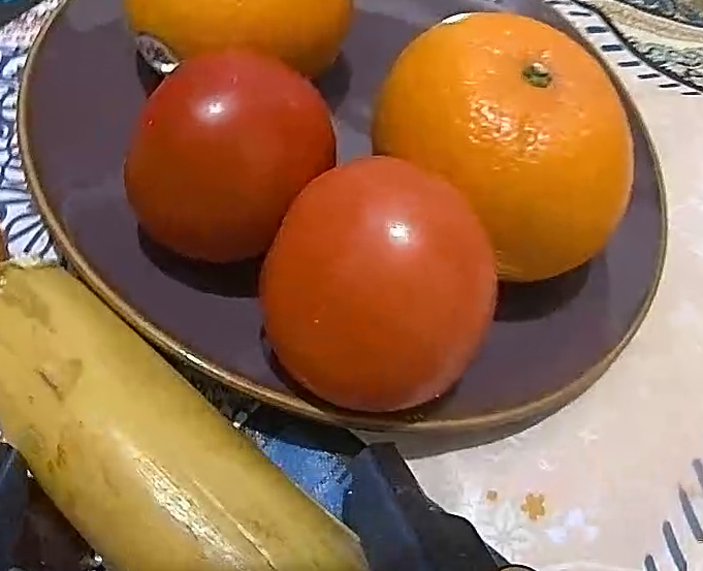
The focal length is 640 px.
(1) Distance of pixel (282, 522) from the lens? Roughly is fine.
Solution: about 101 millimetres
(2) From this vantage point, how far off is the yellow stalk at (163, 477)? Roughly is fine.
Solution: about 99 millimetres
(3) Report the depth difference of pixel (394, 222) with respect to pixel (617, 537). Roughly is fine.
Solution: about -26 millimetres
